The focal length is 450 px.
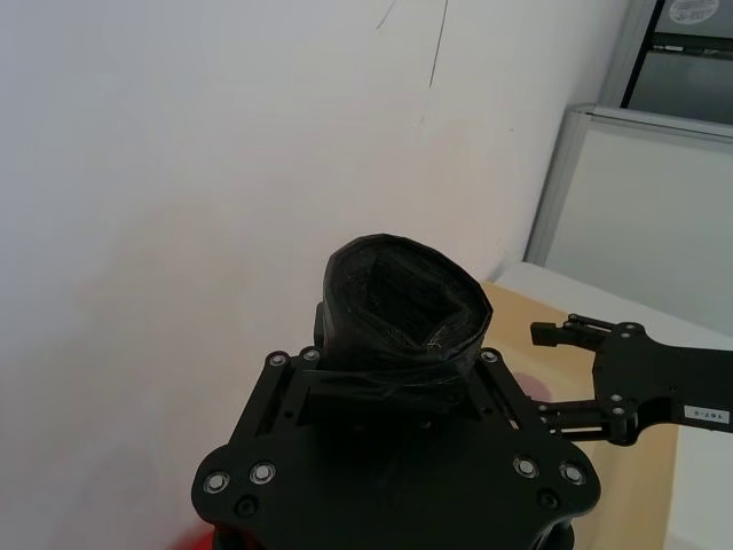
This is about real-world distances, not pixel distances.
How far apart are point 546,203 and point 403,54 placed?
604 millimetres

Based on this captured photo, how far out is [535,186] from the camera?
30.52 inches

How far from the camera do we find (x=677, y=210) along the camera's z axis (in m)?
0.730

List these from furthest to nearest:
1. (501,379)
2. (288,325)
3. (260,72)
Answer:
(288,325), (260,72), (501,379)

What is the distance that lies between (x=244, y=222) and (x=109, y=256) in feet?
0.246

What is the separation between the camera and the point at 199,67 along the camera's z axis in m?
0.189

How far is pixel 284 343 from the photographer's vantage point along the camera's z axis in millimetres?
323

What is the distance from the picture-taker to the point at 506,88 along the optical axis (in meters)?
0.500

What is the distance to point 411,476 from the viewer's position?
0.359 feet

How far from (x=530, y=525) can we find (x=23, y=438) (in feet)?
0.645

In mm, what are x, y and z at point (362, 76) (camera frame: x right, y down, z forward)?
(-2, -126, 284)

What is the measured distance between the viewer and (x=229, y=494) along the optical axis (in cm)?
10.2

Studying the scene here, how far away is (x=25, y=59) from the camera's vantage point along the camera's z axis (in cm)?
14.0

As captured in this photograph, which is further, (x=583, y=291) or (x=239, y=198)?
(x=583, y=291)

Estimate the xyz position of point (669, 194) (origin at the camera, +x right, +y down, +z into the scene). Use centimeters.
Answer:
(49.6, -13.4, 72.8)

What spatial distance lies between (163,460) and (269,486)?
0.188m

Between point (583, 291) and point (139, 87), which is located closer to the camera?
point (139, 87)

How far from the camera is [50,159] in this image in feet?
0.511

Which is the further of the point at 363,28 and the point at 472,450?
the point at 363,28

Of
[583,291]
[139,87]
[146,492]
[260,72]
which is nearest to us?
[139,87]

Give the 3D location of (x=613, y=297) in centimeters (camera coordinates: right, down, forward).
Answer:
(44.3, 3.7, 80.1)

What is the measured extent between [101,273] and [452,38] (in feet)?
1.036

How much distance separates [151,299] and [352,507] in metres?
0.153
